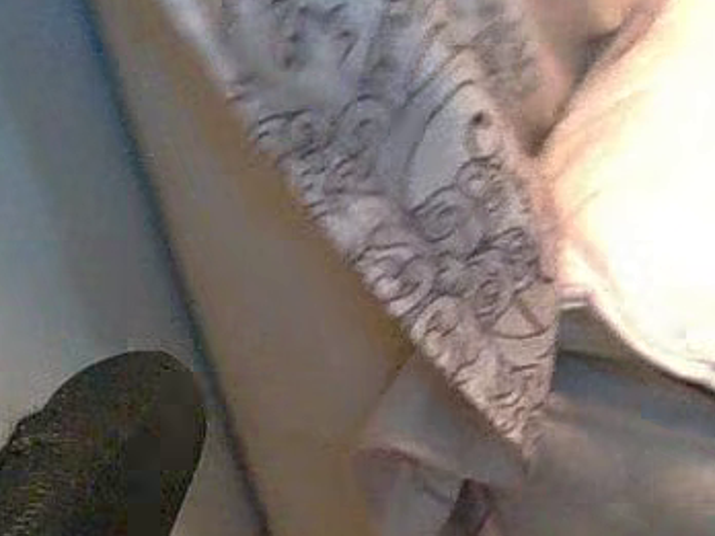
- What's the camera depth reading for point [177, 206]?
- 44.3 cm
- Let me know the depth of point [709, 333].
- 43.5 cm
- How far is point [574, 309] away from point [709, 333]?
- 7.2 cm
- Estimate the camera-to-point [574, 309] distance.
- 44.4 cm
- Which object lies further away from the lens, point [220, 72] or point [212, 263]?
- Point [212, 263]
